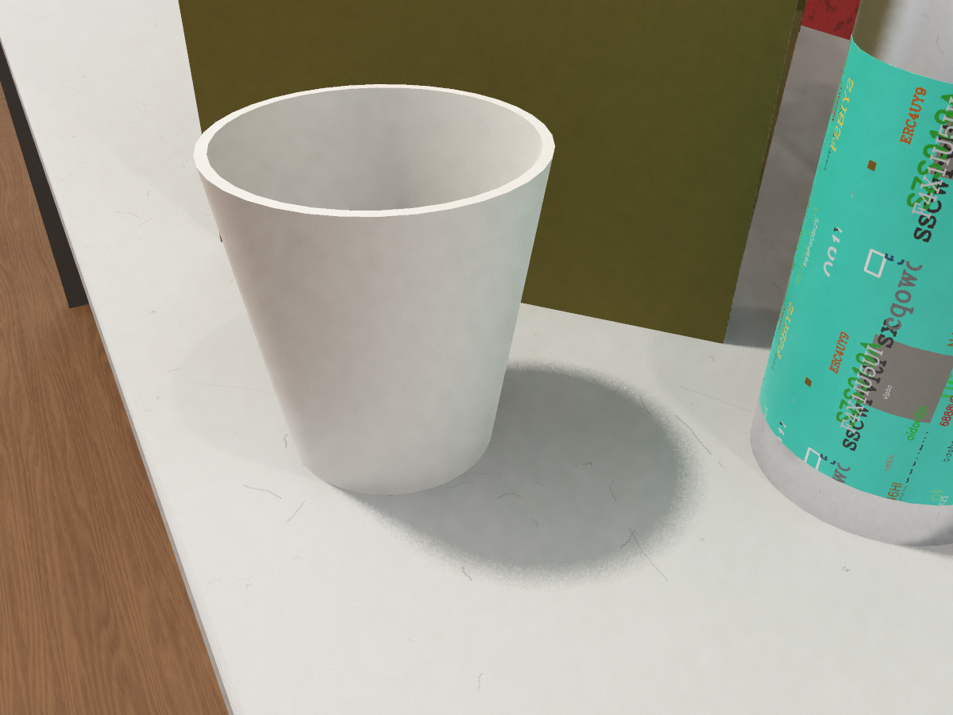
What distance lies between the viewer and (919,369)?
0.196 meters

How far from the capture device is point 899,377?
0.200 m

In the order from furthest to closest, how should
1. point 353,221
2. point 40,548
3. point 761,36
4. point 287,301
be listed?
point 40,548
point 761,36
point 287,301
point 353,221

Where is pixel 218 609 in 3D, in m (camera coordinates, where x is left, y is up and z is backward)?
(0.062, -0.061, -0.205)

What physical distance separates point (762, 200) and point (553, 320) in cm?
15.1

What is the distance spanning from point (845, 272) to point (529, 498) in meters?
0.100

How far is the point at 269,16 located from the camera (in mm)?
296

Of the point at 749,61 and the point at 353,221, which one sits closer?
the point at 353,221

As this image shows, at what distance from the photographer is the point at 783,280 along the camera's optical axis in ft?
1.115

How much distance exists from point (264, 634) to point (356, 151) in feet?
0.446

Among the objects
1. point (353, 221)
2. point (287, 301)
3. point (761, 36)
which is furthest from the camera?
point (761, 36)

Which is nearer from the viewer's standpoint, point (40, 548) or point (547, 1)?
point (547, 1)

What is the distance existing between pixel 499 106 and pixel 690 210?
0.082 meters

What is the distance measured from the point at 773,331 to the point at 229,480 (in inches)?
7.66

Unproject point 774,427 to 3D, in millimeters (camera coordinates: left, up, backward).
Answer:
(-83, -19, -238)

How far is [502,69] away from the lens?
0.907 ft

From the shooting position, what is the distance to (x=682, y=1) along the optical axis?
24.6cm

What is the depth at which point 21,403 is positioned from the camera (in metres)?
1.484

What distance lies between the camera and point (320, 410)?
0.717 feet

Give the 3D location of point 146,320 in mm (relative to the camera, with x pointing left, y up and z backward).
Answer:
(120, 13, -309)

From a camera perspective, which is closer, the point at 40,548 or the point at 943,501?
the point at 943,501

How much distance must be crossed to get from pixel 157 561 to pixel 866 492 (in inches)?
45.28

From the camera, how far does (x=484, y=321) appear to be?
0.682ft
